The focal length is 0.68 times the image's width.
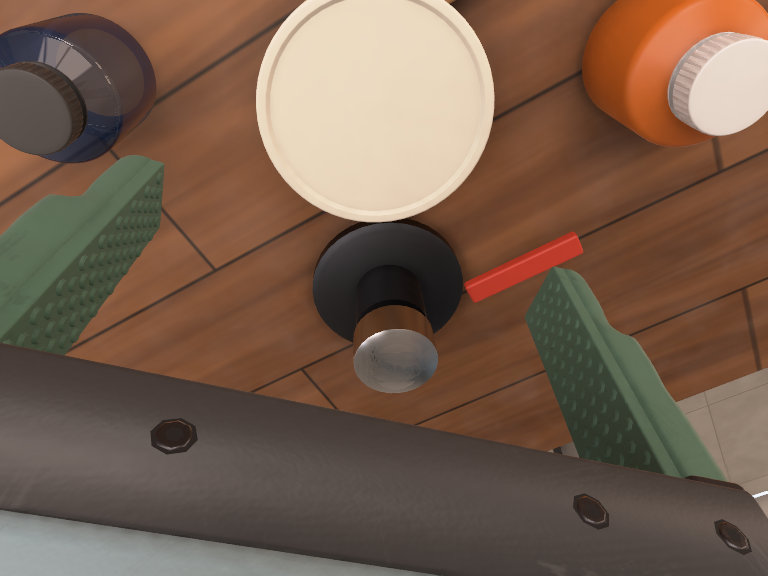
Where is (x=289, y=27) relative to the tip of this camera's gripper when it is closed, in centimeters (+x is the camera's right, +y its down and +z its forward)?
(-3.9, -11.2, 9.9)

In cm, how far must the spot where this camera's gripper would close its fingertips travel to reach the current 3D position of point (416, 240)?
24.5

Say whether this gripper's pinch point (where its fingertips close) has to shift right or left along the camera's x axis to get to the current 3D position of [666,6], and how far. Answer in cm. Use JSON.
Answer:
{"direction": "right", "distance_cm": 15.3}

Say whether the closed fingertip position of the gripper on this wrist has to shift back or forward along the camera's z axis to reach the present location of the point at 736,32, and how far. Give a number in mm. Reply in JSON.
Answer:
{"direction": "forward", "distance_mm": 112}

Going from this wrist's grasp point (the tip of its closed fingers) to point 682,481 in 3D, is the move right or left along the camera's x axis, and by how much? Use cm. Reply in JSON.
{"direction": "right", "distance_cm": 4.9}

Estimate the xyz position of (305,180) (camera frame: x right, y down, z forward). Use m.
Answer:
(-0.044, -0.060, 0.295)

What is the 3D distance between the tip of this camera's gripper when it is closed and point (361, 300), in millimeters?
233

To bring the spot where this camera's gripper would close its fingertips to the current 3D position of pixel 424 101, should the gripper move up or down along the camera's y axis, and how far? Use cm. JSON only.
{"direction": "up", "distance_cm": 8.5}

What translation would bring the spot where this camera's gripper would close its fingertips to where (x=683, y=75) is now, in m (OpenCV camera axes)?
(0.155, -0.094, 0.110)

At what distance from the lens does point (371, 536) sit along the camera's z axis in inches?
2.13

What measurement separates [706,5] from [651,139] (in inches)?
2.69

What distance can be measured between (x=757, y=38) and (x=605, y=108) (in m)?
0.092

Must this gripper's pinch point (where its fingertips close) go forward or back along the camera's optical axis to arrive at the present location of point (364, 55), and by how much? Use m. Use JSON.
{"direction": "forward", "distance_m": 0.109}

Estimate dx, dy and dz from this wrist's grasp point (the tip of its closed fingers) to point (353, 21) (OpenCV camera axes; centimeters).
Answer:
(-0.8, -11.6, 10.1)

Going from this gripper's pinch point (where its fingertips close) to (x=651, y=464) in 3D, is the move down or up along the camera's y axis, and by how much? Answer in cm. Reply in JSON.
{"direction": "down", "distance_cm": 4.5}

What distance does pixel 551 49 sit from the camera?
1.109 ft

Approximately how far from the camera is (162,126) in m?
0.351

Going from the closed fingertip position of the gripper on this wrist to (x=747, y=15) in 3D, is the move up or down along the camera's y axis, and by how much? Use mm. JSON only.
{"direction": "up", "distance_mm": 125}

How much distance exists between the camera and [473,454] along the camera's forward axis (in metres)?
0.067

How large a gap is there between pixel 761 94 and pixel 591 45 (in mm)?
103
